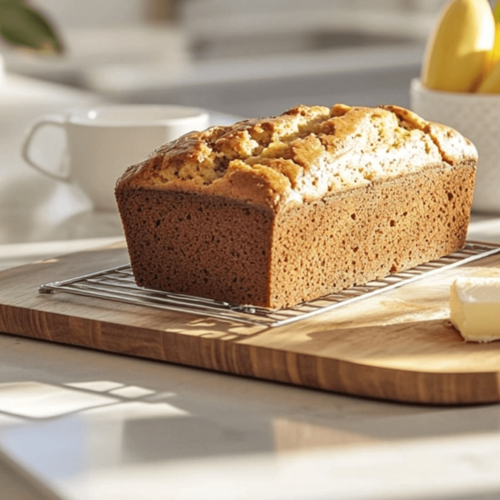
### Give me the depth of the mug handle at 29,138. (Unit: mm) Leave out the unit.
1064

### What is the direct line distance between the mug handle at 29,138 and the white ceramic mug at 112,142, in mm? Leave out the unit.
70

### Identify the one closer to the camera: the surface at 83,260 or the surface at 345,379.
surface at 345,379

### Estimate the camera's range to the surface at 492,331. (Unit: mm) Leave out the unit.
752

### Using depth, how far is the surface at 246,389 from the surface at 492,331, in mm? Leave out the unit.
125

### Distance of the surface at 345,379 relative to the surface at 83,260, in mm? Leave out the unit.
247

